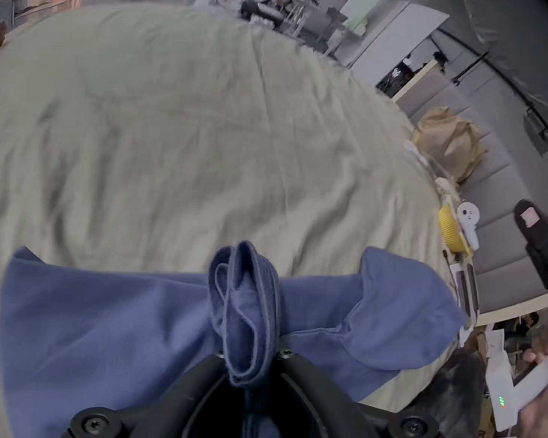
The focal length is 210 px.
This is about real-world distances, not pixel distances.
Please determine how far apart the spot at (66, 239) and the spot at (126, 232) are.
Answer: Between the spot at (66, 239) and the spot at (126, 232), the distance is 4.9 centimeters.
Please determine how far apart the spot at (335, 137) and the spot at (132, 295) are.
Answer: Between the spot at (335, 137) and the spot at (132, 295), the distance is 36.5 centimeters.
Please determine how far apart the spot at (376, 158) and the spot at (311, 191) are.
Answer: Between the spot at (376, 158) and the spot at (311, 191), the distance is 25.7 centimeters.
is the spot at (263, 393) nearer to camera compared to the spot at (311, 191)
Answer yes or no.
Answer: Yes
